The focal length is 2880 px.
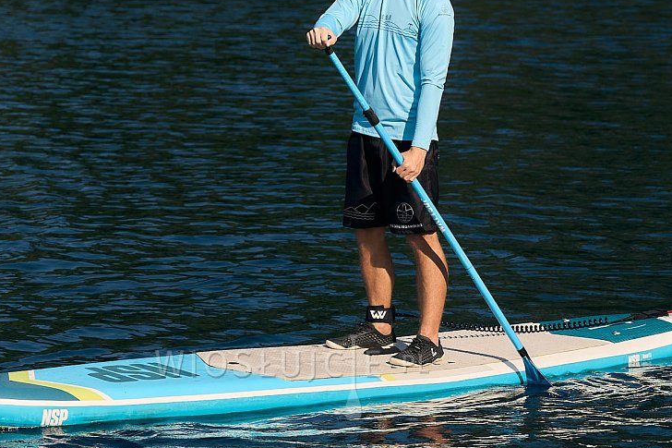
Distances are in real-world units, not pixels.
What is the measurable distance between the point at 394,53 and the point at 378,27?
225 mm

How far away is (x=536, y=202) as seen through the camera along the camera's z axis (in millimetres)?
33879

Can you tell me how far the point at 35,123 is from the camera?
43232mm

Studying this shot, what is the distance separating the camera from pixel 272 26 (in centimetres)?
6278

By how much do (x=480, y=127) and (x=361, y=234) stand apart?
21.2 metres

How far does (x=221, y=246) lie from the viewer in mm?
30203

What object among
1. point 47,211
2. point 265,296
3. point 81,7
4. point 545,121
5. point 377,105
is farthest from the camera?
point 81,7

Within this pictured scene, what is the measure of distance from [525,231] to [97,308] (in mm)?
6915

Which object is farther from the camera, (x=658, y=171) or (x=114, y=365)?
(x=658, y=171)

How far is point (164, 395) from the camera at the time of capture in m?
20.1

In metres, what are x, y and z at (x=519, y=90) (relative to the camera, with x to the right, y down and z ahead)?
(3.10, -2.26, 48.65)

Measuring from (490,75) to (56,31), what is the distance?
12.8 m

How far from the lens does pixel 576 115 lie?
44.5 metres

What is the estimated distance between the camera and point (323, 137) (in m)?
41.7

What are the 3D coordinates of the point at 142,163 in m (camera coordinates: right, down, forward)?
(-2.57, -0.80, 38.15)

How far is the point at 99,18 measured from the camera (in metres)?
64.3

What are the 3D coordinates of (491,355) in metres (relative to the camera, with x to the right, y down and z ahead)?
(1.21, 1.02, 22.29)

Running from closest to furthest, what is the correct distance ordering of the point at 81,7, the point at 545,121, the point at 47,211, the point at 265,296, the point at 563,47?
the point at 265,296, the point at 47,211, the point at 545,121, the point at 563,47, the point at 81,7

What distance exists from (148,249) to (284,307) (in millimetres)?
4203

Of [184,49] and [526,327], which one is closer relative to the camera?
[526,327]

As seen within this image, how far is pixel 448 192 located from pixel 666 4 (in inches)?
1356

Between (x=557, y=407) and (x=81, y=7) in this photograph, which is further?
(x=81, y=7)

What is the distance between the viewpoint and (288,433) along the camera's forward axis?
1988cm
